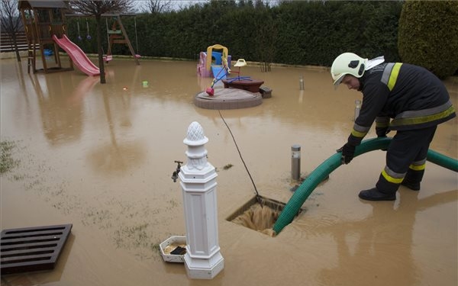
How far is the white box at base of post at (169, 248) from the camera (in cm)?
308.0
